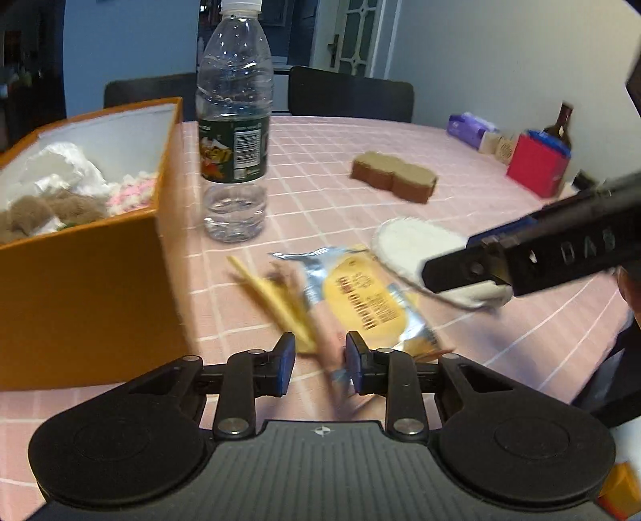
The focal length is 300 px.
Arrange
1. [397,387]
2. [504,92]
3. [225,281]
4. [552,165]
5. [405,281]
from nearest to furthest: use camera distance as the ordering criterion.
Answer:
[397,387] → [225,281] → [405,281] → [552,165] → [504,92]

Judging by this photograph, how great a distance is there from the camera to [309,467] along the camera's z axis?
48mm

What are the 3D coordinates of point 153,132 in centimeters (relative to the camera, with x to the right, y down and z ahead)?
(-21.4, -16.9, 30.4)

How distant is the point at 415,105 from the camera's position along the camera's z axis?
1066mm

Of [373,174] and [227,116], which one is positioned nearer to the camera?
[227,116]

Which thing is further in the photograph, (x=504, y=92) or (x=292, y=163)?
(x=504, y=92)

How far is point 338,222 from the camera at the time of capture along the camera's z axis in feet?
1.07

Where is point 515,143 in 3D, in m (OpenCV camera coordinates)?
(0.547, -0.355, 0.674)

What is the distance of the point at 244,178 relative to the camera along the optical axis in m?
0.23

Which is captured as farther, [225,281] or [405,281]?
[405,281]

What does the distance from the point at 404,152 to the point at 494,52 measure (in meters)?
0.58

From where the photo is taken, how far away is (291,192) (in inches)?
14.44

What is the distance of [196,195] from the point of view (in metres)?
0.34

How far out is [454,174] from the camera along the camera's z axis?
531 millimetres

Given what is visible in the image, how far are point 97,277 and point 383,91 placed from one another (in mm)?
947

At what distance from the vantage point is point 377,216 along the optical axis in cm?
34.8

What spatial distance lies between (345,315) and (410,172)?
28.6cm

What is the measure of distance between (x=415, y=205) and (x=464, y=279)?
0.918ft

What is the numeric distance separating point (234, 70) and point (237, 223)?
0.13m

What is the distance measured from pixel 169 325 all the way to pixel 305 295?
0.302ft

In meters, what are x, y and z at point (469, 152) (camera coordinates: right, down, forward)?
(0.400, -0.315, 0.711)

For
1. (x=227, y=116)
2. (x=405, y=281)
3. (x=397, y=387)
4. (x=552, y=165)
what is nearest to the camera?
(x=397, y=387)

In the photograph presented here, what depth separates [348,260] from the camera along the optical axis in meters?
0.22
